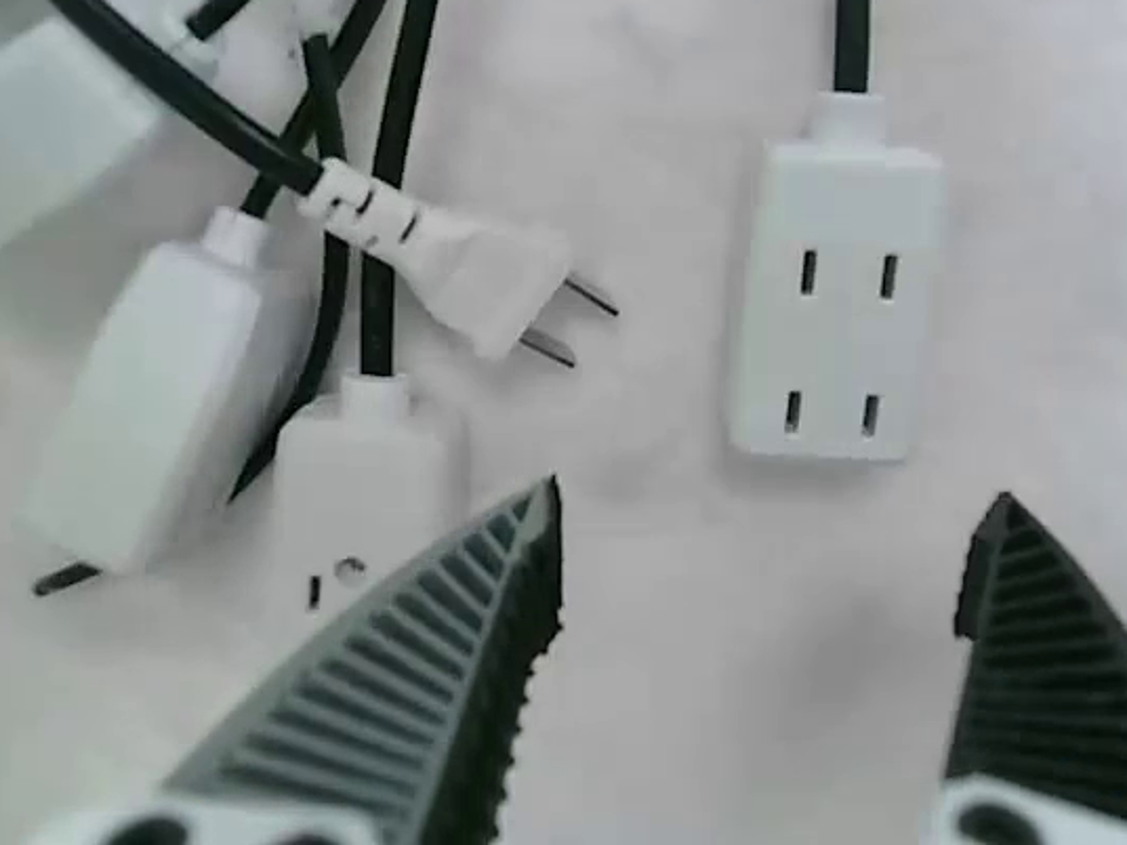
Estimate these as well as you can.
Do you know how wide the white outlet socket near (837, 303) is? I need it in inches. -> Around 1.2 inches.
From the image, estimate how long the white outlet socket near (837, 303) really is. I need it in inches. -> Around 2.4 inches.
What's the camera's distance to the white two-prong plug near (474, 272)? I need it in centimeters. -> Around 14.8 centimeters.
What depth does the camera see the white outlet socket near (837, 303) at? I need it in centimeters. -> Around 15.3 centimeters.
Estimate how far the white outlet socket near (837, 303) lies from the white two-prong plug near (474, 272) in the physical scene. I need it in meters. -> Around 0.058 meters.
